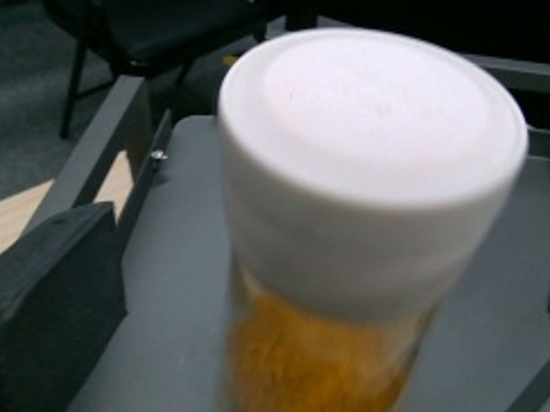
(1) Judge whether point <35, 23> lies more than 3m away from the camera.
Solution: no
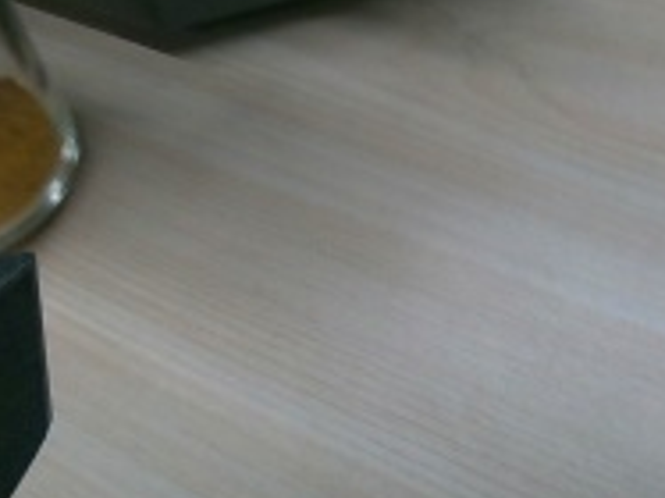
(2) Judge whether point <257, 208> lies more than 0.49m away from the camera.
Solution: no
